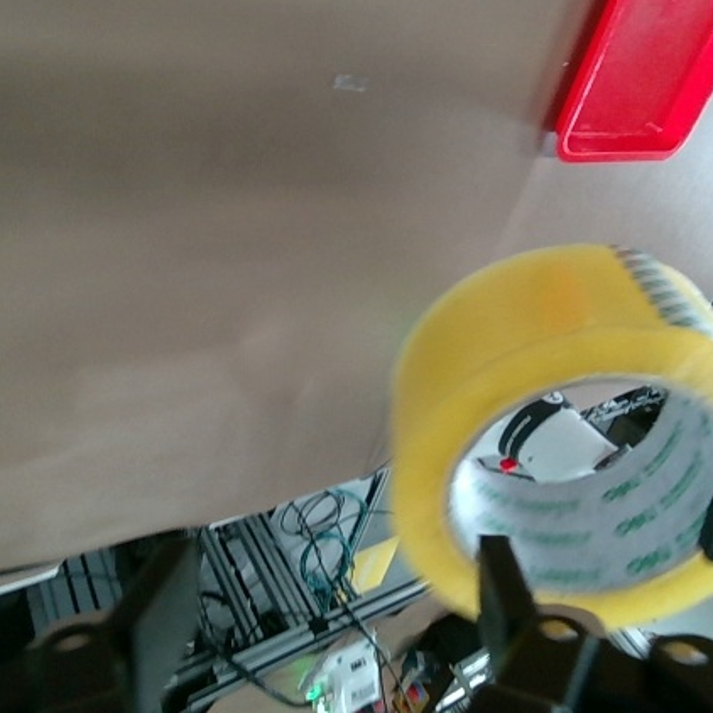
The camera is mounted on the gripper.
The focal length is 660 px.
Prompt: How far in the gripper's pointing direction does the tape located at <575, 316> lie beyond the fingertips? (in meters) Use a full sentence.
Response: The approach-axis offset between the TCP and the tape located at <575, 316> is 0.073m.

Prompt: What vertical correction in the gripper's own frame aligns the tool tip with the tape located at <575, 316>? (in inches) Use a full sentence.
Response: The gripper's vertical error to the tape located at <575, 316>, expressed in its own frame, is 2.2in up.

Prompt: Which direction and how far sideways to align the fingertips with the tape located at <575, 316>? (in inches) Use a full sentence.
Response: The TCP must translate sideways to align with the tape located at <575, 316>, by 3.1in to the right.

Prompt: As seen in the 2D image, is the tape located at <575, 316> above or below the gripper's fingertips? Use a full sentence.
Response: The tape located at <575, 316> appears above the gripper's fingertips in the 2D image.

